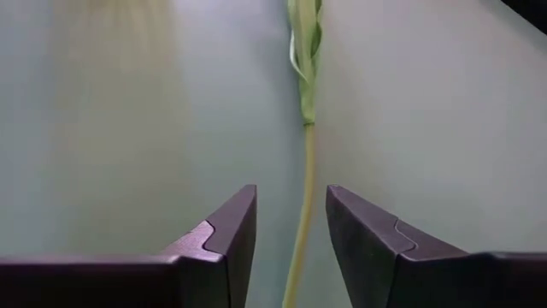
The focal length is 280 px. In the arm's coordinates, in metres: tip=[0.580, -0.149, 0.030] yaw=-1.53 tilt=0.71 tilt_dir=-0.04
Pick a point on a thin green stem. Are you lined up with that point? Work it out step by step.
Thin green stem: pixel (309, 171)
Where the gripper would land if it went straight down: (290, 208)
Offset right in the picture ≈ 0.011 m
Offset up in the picture ≈ 0.019 m
Picture right, in the arm's axes = (cos(yaw), sin(yaw)) = (cos(-1.53), sin(-1.53)) = (0.041, -0.999)
Picture up, in the arm's axes = (-sin(yaw), cos(yaw)) = (0.999, 0.041)
Move = offset right × picture right + offset up × picture up = 0.011 × (0.041, -0.999) + 0.019 × (0.999, 0.041) = (0.019, -0.010) m
New position = tip + move = (0.580, -0.149) + (0.019, -0.010) = (0.599, -0.159) m
Distance to move = √(0.019² + (-0.010)²) = 0.021 m
Lined up (within 0.02 m)? 0.021 ≥ 0.02, so no
